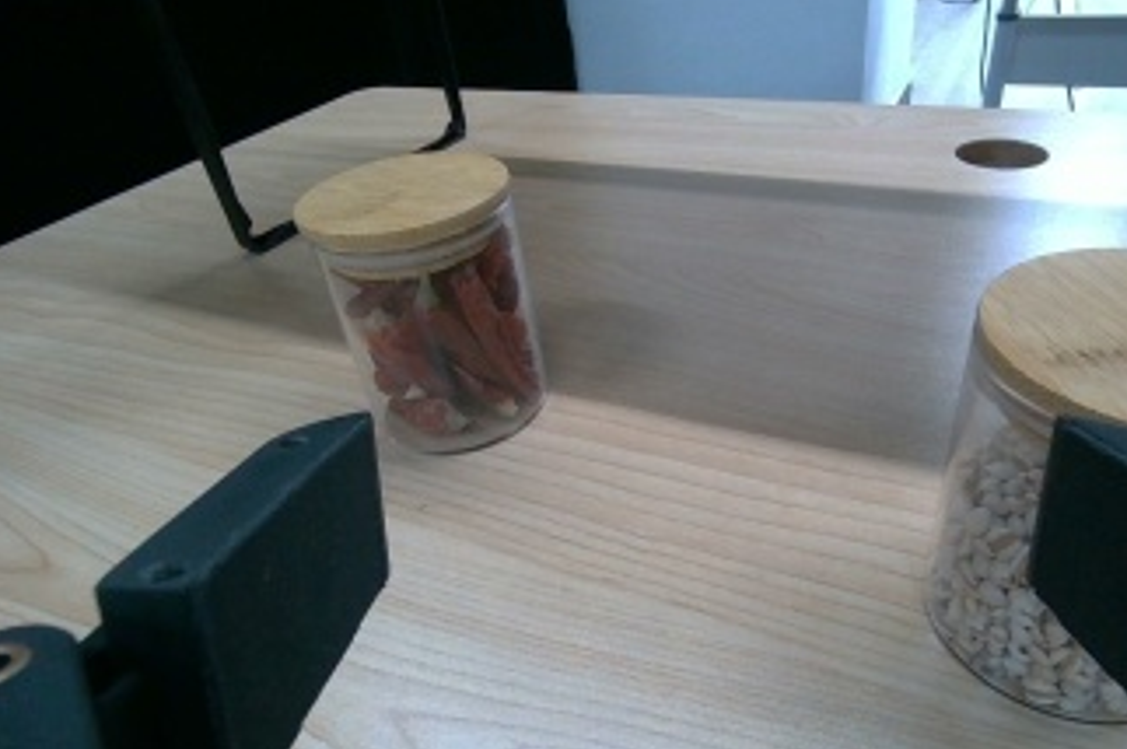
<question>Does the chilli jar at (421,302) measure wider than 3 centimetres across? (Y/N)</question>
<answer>Y</answer>
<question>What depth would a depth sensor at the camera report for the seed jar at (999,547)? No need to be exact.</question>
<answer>about 16 centimetres</answer>
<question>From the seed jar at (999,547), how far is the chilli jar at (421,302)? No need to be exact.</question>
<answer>about 17 centimetres</answer>
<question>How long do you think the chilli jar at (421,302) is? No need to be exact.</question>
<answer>about 10 centimetres</answer>
